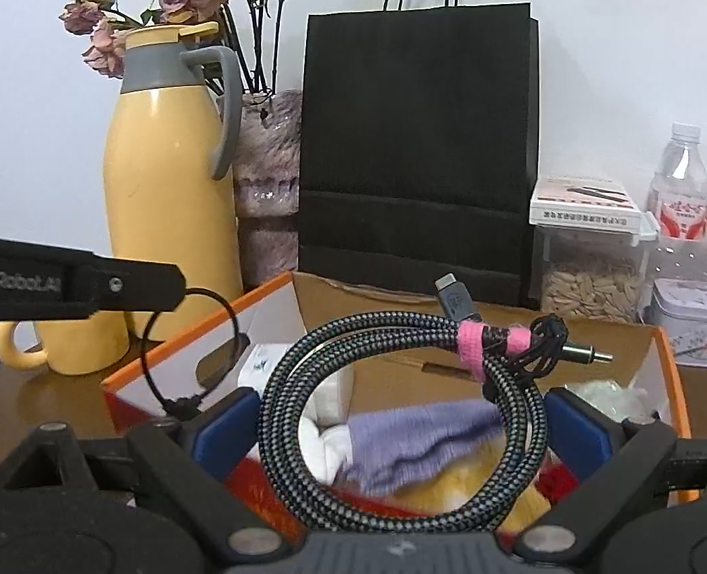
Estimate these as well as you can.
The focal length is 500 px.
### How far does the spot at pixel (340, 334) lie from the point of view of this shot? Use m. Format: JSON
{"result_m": 0.152}

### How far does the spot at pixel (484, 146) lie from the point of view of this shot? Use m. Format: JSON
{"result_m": 0.445}

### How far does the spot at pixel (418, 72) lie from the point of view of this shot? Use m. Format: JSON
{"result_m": 0.457}

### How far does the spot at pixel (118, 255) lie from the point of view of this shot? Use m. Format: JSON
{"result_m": 0.466}

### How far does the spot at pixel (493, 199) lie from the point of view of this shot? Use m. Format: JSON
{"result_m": 0.456}

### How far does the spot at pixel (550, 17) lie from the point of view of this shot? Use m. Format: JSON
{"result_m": 0.468}

